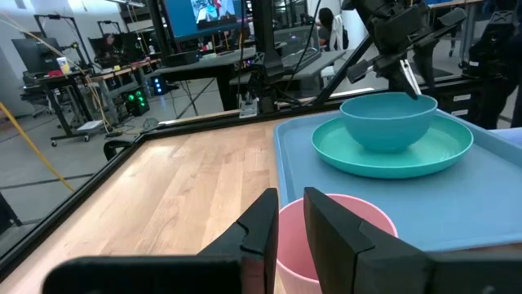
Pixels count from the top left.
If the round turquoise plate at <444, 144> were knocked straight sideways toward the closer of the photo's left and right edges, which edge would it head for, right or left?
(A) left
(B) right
(B)

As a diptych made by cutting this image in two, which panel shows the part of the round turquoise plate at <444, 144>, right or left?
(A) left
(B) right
(B)

